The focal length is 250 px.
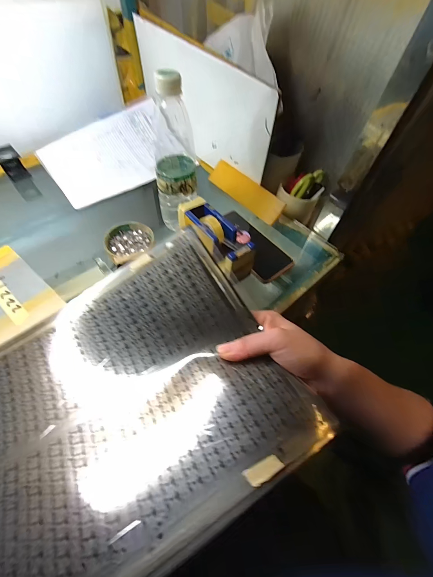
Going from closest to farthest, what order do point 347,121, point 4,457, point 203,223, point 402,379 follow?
point 4,457, point 203,223, point 347,121, point 402,379

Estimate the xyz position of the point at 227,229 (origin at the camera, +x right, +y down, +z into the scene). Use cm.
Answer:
(1.6, -8.8, 37.7)

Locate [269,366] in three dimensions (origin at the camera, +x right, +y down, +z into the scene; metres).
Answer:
(0.050, 0.073, 0.240)

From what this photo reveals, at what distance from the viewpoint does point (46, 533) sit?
18.8cm

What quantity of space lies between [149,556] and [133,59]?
2.824 ft

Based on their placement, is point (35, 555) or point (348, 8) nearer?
point (35, 555)

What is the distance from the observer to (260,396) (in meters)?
0.219

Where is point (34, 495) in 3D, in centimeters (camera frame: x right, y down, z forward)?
(-14.9, 16.9, 20.7)

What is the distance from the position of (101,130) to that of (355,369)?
711 mm

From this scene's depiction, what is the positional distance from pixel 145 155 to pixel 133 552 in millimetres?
671

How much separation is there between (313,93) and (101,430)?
2.023 feet

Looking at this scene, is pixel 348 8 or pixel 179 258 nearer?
pixel 179 258

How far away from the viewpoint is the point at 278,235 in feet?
1.759

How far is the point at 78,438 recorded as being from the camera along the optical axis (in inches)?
8.96

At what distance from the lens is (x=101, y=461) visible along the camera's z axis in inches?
8.42

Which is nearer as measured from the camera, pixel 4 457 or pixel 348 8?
pixel 4 457

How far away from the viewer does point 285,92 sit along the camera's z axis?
519 millimetres

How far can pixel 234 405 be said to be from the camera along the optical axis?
0.714ft

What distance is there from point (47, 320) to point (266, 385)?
0.254 meters

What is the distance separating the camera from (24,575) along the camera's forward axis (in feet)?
0.578

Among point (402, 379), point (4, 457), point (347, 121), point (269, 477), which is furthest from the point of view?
point (402, 379)

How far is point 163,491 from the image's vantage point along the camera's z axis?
0.619ft

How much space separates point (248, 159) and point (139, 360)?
0.433m
